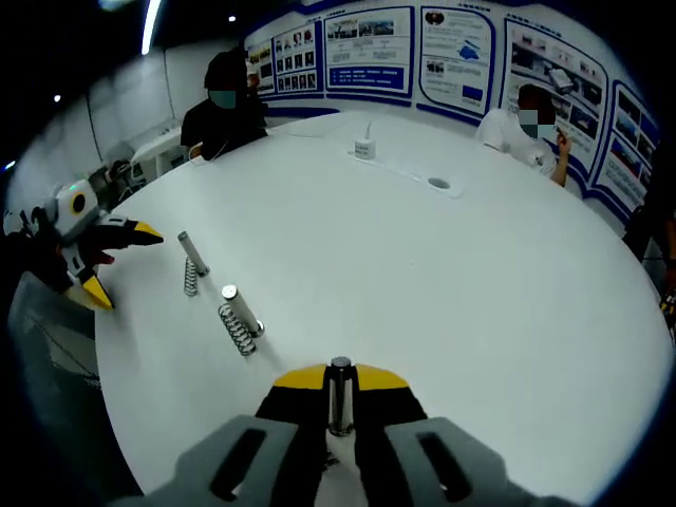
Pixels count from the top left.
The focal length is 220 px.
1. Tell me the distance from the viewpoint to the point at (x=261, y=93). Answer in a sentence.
It's roughly 293.0 cm from the lens.
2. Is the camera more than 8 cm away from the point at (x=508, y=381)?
yes
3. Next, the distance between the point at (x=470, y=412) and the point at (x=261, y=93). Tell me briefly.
About 444.9 cm.
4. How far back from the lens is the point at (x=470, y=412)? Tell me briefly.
Roughly 12.1 cm.
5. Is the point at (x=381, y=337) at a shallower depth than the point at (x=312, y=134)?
yes
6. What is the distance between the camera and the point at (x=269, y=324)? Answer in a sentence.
That's 18.1 cm.
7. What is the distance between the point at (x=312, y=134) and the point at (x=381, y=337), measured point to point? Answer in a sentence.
I get 63.3 cm.
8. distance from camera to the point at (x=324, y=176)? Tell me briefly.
Around 37.5 cm.
